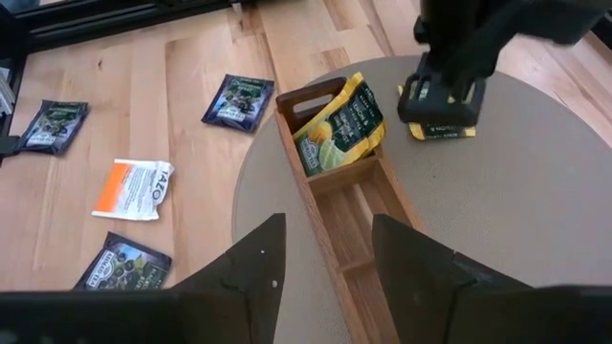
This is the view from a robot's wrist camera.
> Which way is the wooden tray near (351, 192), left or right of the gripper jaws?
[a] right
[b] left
a
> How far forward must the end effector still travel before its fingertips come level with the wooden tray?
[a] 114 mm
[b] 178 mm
b
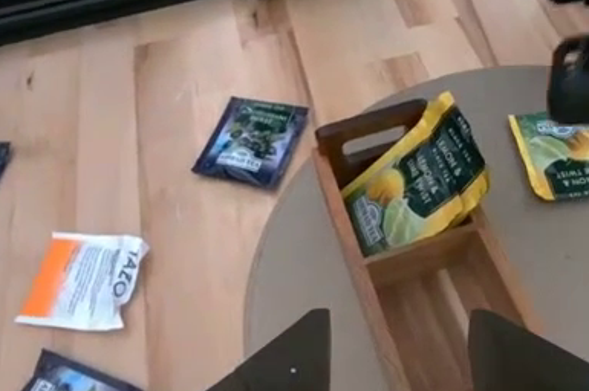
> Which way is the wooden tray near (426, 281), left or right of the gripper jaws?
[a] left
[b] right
b
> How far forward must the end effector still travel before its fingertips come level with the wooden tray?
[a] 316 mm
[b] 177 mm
b
